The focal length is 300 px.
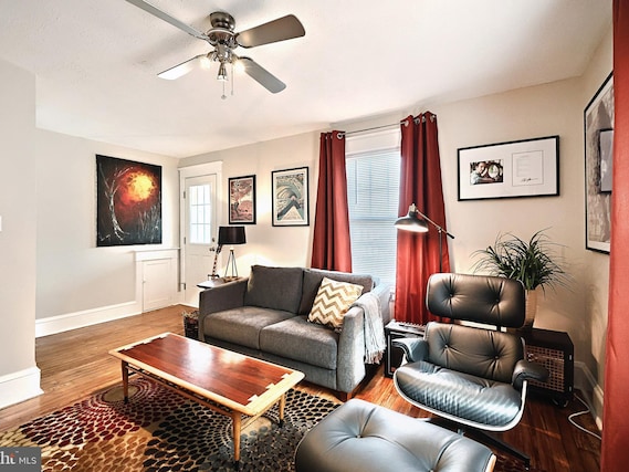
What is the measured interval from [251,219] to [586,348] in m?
3.64

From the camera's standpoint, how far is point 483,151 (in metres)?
2.61

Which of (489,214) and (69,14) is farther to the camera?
(489,214)

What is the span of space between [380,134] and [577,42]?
1.59m

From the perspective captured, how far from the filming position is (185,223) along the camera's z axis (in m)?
5.02

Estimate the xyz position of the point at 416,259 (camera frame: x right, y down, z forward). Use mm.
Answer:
(967, 221, 2874)

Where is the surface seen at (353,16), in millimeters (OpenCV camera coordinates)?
(213, -1205, 1663)

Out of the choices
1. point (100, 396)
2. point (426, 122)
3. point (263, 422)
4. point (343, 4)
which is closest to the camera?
point (343, 4)

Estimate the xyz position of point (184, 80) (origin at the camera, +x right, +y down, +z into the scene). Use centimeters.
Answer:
(-102, -122, 239)

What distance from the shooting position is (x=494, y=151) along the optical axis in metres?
2.56

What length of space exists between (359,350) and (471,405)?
87 cm

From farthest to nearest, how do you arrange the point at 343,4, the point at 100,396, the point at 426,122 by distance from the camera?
the point at 426,122 > the point at 100,396 > the point at 343,4

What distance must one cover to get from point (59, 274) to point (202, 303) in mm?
2188

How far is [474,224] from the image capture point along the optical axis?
8.83 feet

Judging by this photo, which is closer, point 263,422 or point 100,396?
point 263,422

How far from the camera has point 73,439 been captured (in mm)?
1819

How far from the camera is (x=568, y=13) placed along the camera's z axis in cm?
162

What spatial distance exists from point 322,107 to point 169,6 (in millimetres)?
1561

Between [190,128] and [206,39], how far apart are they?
82.0 inches

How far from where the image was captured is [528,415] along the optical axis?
6.63 feet

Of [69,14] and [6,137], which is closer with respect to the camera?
[69,14]

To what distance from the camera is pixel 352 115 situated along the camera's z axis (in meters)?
3.14

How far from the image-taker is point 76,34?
72.5 inches
